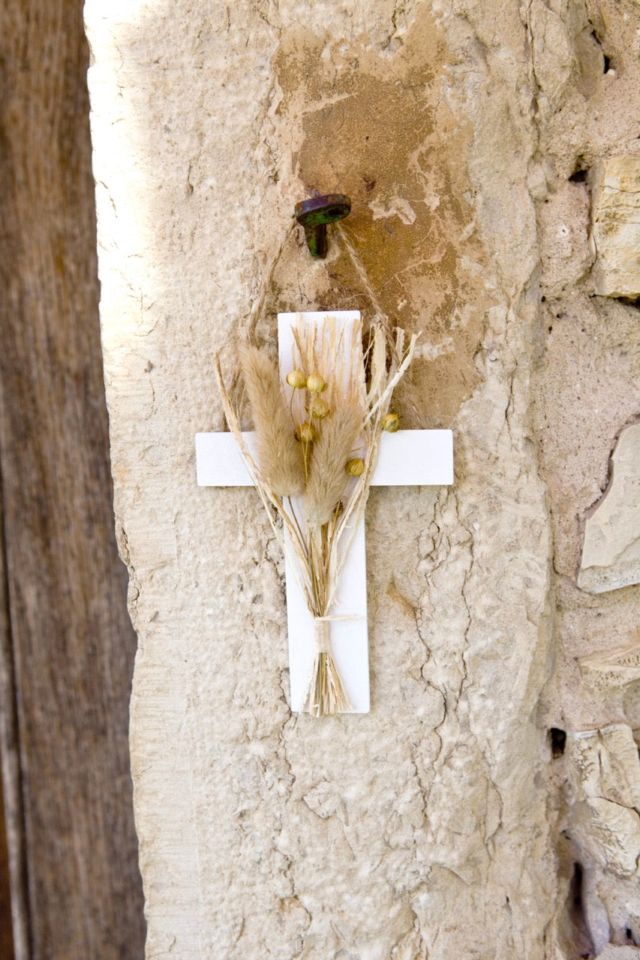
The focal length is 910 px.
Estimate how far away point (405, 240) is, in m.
0.37
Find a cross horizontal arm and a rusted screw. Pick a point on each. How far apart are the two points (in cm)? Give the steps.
Cross horizontal arm: at (389, 470), depth ≈ 37.1 cm
Rusted screw: at (320, 219), depth ≈ 35.0 cm
Gap across the image ≈ 10.0 cm
Depth gap = 37.1 - 35.0 = 2.1 cm
Distance = √(gap across the image² + depth gap²) = √(10.0² + 2.1²) = 10.2 cm
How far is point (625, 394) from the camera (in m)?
0.38
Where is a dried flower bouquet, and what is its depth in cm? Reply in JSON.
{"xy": [317, 460], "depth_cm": 35.9}
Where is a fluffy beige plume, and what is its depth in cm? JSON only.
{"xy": [272, 424], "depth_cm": 35.7}
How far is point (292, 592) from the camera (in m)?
0.38
